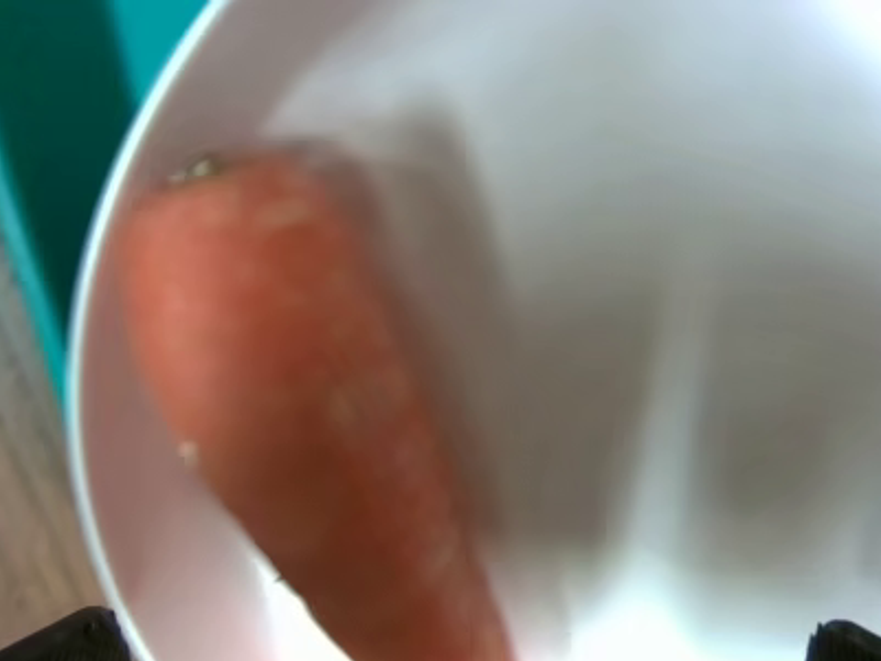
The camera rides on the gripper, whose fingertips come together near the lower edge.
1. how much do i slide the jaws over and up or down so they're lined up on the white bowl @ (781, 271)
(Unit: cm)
right: 4.3 centimetres and up: 4.5 centimetres
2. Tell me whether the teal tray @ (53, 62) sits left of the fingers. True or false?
true
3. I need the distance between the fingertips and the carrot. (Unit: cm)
~4.2 centimetres
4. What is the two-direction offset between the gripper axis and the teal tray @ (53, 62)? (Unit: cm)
left: 5.1 centimetres and up: 7.1 centimetres
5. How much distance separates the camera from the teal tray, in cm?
~8.8 centimetres
